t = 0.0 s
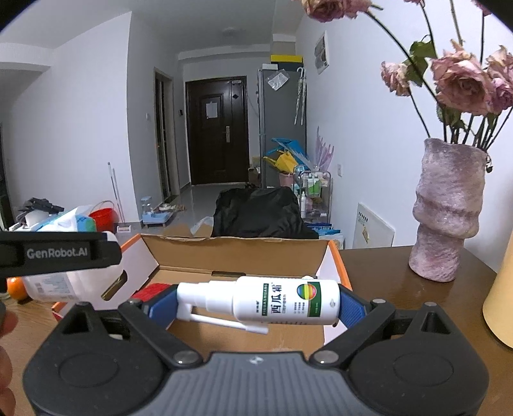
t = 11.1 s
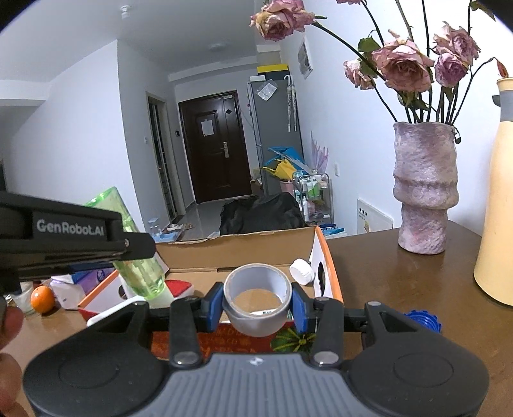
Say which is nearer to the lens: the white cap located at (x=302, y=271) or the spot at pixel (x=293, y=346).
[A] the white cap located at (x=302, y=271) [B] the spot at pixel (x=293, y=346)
[B] the spot at pixel (x=293, y=346)
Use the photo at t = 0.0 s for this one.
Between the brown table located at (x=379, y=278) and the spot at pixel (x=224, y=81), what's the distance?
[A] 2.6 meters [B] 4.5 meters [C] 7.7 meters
[B] 4.5 meters
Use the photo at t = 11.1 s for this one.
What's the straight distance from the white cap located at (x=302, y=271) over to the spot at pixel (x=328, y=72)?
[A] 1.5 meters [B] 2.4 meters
[A] 1.5 meters
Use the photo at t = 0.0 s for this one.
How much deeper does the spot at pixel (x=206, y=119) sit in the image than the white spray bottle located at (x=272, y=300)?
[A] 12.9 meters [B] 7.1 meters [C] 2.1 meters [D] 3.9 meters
[D] 3.9 meters
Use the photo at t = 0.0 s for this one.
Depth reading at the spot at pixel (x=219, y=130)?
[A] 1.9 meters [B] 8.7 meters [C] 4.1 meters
[C] 4.1 meters
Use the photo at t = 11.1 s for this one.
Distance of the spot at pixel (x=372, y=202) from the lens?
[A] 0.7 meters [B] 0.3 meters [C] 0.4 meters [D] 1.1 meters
[D] 1.1 meters
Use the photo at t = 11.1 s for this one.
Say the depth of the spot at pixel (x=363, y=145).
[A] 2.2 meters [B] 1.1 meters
[B] 1.1 meters
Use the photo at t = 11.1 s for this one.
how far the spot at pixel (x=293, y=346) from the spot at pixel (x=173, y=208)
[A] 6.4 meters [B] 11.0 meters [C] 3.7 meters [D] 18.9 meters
[C] 3.7 meters
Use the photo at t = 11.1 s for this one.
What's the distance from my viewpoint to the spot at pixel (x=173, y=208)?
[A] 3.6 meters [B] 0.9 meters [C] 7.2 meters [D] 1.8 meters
[A] 3.6 meters
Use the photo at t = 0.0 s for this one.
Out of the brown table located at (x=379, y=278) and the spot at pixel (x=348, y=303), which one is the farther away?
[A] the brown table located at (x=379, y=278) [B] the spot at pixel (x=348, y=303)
[A] the brown table located at (x=379, y=278)
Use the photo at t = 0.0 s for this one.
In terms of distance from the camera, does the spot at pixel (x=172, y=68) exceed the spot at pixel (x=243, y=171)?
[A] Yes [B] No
[B] No
